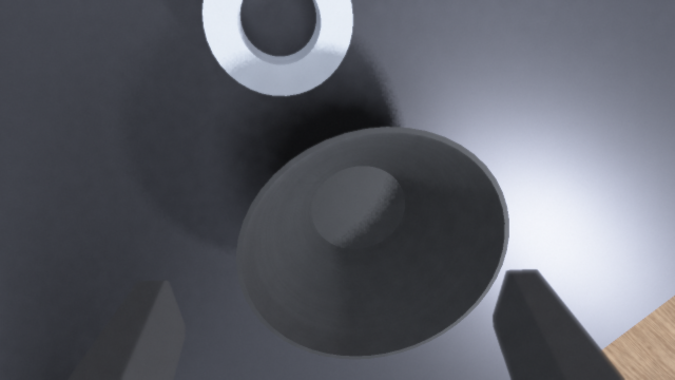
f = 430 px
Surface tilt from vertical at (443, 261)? About 38°
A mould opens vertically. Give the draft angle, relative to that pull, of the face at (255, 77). About 90°
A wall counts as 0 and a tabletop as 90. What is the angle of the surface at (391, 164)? About 42°
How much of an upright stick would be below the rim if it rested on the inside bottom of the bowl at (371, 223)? About 4.4 centimeters
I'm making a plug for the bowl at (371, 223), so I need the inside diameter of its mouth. About 11.4 centimeters
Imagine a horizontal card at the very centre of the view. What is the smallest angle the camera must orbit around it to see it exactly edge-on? About 62°
